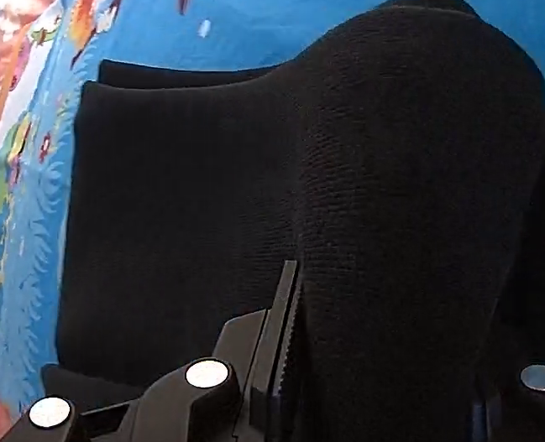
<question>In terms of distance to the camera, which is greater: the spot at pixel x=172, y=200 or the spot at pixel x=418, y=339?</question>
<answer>The spot at pixel x=172, y=200</answer>
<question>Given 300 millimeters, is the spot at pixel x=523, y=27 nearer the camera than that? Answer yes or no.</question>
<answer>Yes</answer>
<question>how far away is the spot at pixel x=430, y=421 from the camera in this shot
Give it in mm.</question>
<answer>Around 85 millimeters</answer>
